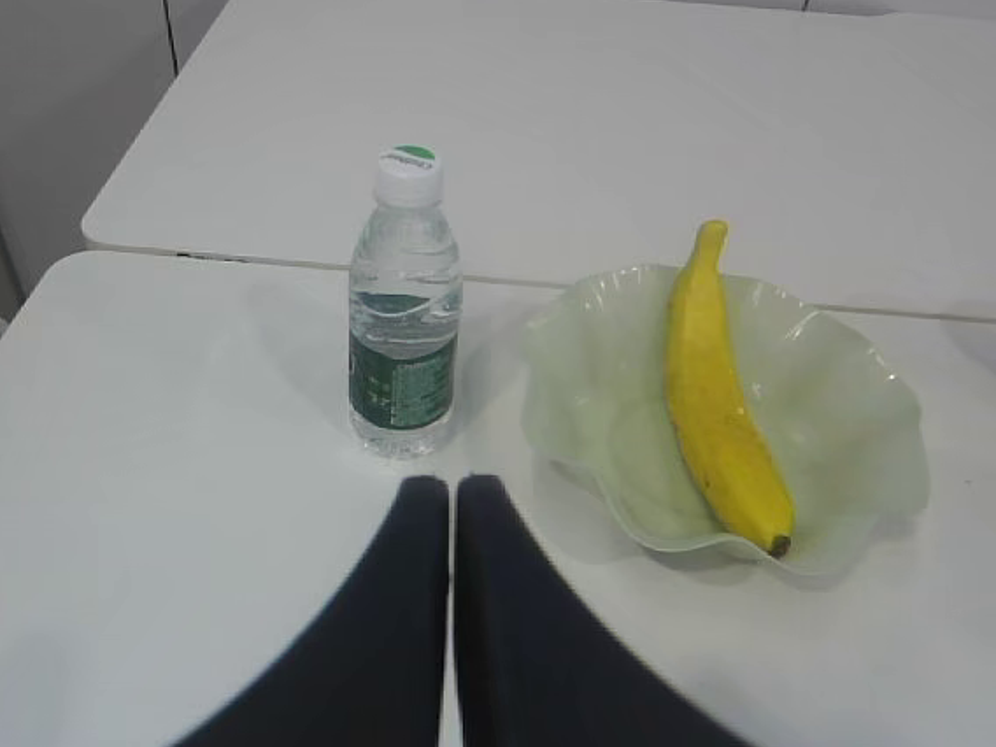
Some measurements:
Operator: I'd like to know the width of the bottle located at 405,277. Roughly is fine.
Robot: roughly 5 cm
